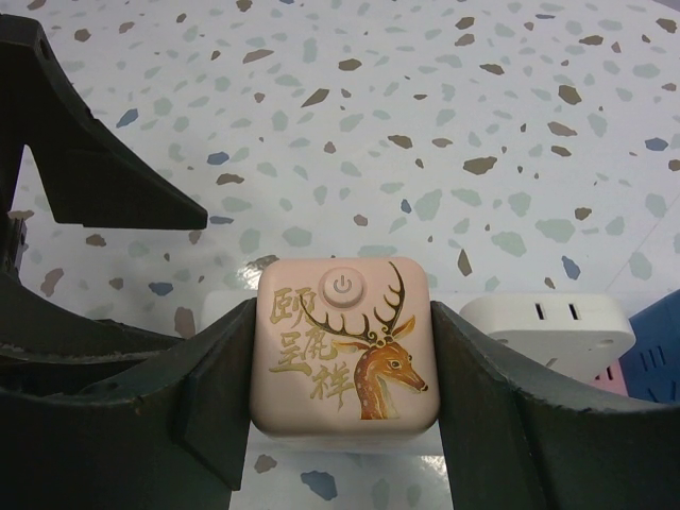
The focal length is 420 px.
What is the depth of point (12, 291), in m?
0.113
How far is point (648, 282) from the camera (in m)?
0.248
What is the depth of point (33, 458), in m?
0.048
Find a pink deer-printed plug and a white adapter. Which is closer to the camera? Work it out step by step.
Pink deer-printed plug: at (345, 367), depth ≈ 12.3 cm
White adapter: at (577, 334), depth ≈ 15.2 cm
Depths: 12.3 < 15.2
Closer to the camera: pink deer-printed plug
